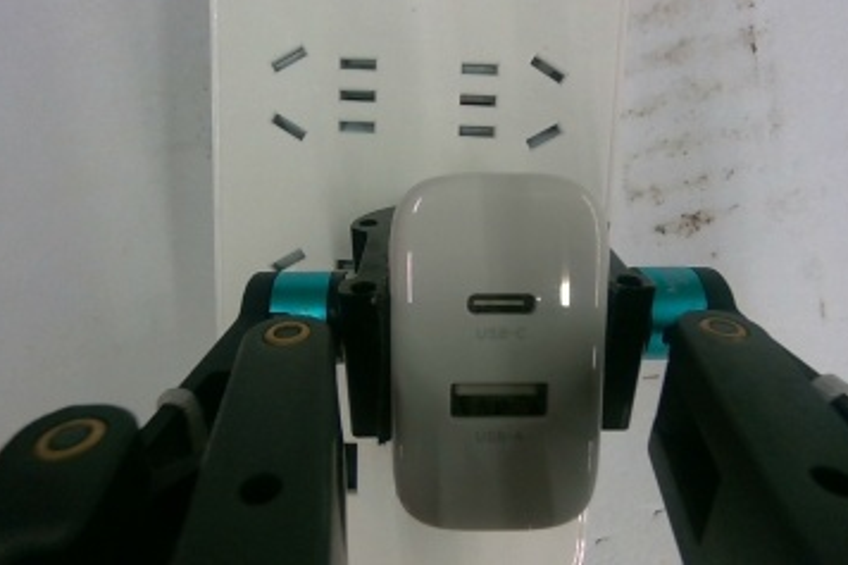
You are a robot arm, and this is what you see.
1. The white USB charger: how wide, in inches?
Just about 1.3 in.
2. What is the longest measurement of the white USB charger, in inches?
Probably 2.2 in.
